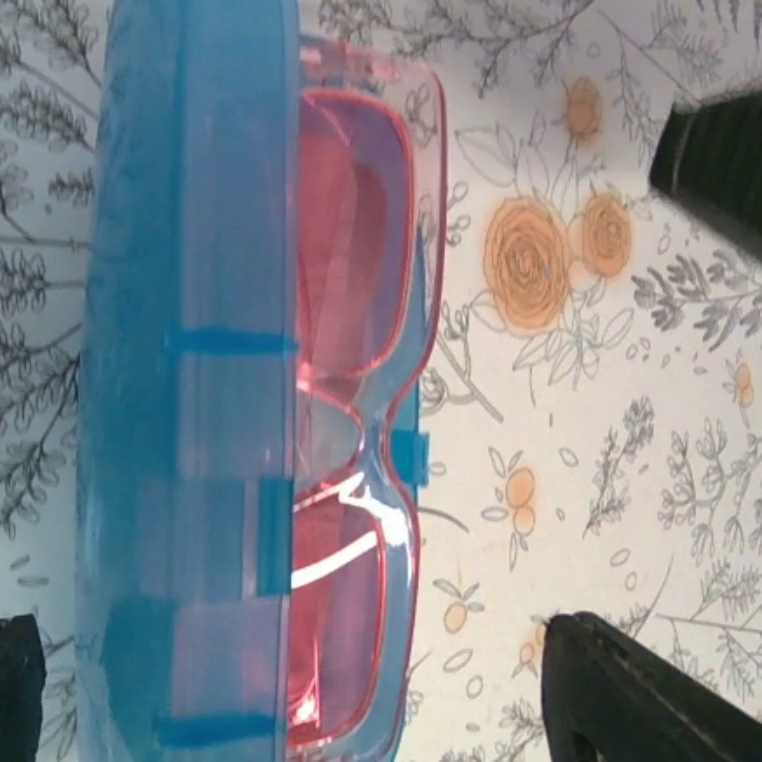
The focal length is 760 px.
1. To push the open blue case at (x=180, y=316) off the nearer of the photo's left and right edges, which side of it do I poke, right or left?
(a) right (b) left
a
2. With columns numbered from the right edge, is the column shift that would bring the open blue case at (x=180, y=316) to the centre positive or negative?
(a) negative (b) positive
a
